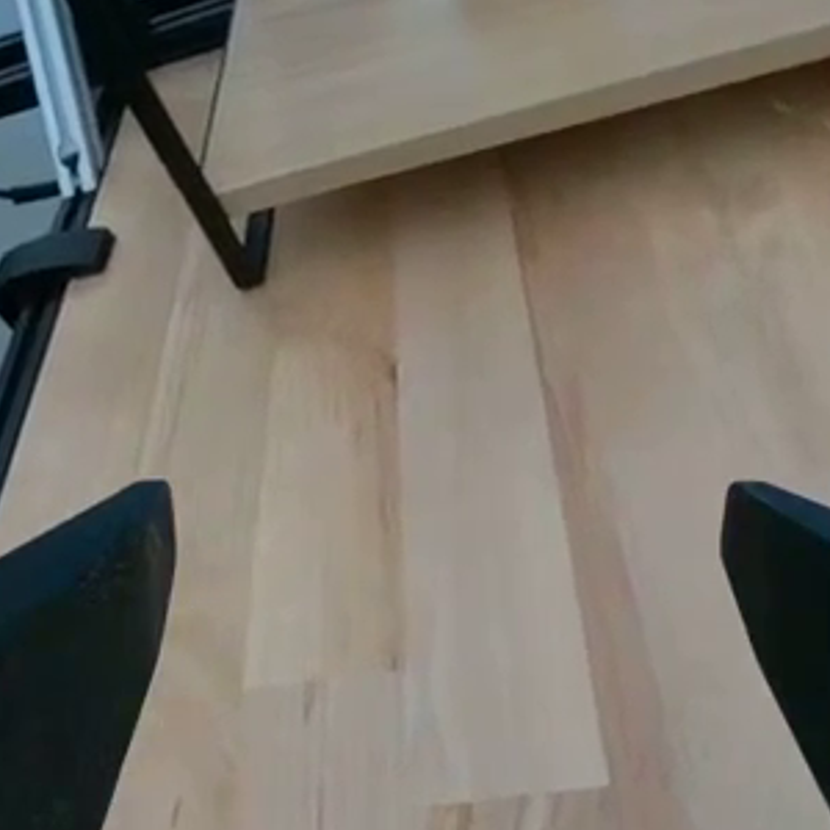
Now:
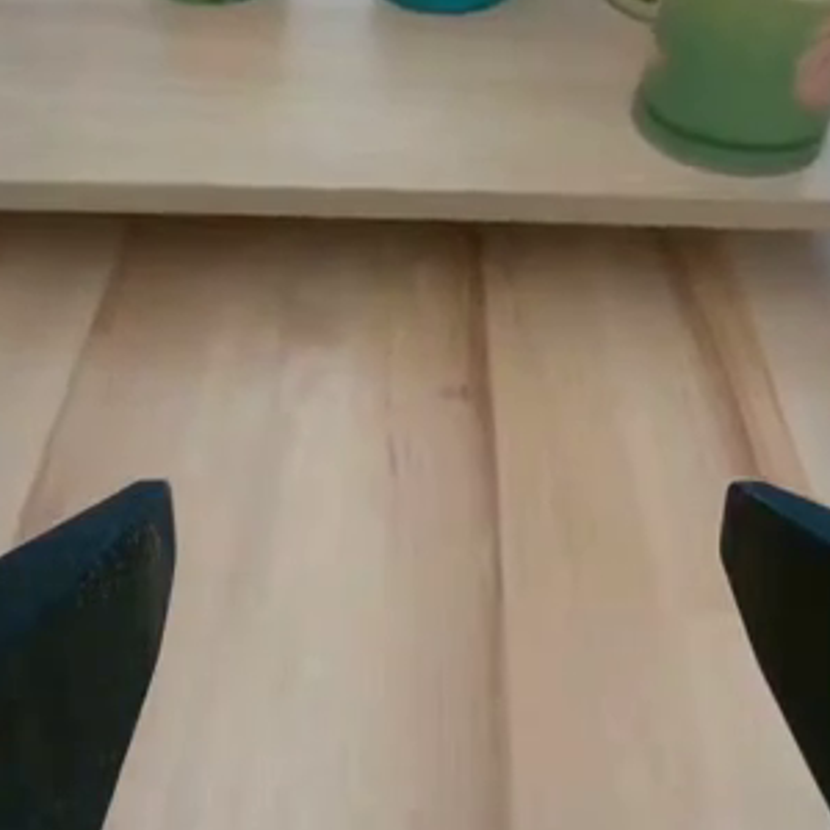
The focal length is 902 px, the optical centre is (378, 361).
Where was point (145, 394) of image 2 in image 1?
[607, 299]
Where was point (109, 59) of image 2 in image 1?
[441, 16]
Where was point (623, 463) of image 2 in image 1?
out of view
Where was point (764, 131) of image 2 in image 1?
out of view
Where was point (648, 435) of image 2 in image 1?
out of view
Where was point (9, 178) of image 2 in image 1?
[415, 136]
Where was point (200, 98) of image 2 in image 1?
[551, 17]
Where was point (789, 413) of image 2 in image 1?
out of view
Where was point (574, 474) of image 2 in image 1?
out of view
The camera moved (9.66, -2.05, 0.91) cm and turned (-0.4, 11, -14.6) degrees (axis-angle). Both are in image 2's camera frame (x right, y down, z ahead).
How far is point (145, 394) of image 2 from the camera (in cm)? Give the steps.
Match in image 1: (607, 299)
Lens distortion: small
With the camera's turn undone = (607, 299) rotated by (0.4, -11, 14.6) degrees = (440, 331)
Disparity in x = 440 - 145 = 295 px
Pixels from centre = 440 - 378 = 62 px
Depth = (focal length * move right - pixels from centre * move ahead) / disparity = (902 * 9.66 - 62 * 0.91) / 295 = (8713.32 - 56.42) / 295 = 8656.9 / 295 = 29.3 cm
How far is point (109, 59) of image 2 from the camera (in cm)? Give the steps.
Match in image 1: (441, 16)
Lens distortion: small
With the camera's turn undone = (441, 16) rotated by (0.4, -11, 14.6) degrees = (355, 15)
Disparity in x = 355 - 109 = 246 px
Pixels from centre = 355 - 378 = -23 px
Depth = (focal length * move right - pixels from centre * move ahead) / disparity = (902 * 9.66 - (-23) * 0.91) / 246 = (8713.32 - (-20.93)) / 246 = 8734.25 / 246 = 35.5 cm
